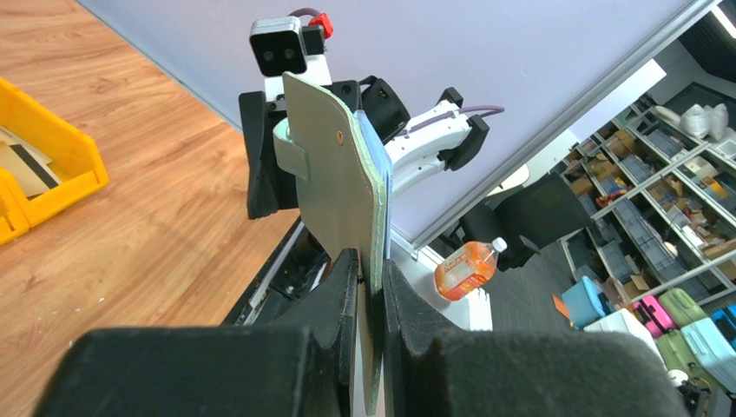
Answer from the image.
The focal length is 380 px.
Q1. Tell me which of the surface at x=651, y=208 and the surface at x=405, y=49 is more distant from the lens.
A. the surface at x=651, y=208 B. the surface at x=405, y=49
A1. A

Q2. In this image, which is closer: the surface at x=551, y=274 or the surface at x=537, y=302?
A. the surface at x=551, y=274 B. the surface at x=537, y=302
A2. B

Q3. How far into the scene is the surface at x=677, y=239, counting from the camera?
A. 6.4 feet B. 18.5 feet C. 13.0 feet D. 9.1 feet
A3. C

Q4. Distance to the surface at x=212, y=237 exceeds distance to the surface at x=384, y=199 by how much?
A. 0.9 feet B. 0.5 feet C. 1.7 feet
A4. C

